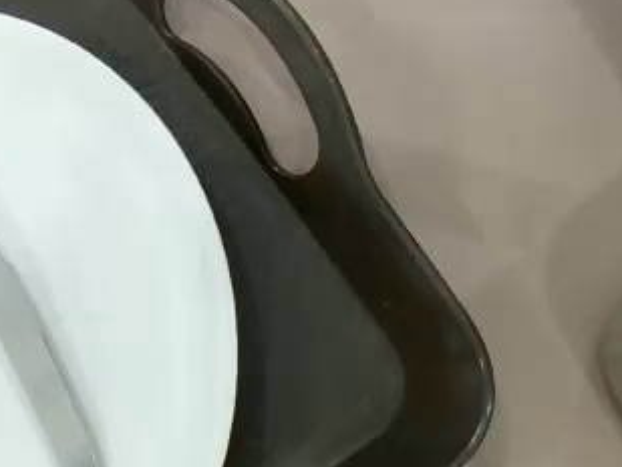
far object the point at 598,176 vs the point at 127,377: The point at 598,176
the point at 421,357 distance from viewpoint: 228 millimeters
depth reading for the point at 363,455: 225 millimeters
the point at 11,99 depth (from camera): 229 millimeters
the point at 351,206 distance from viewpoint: 229 millimeters
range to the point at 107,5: 260 millimeters
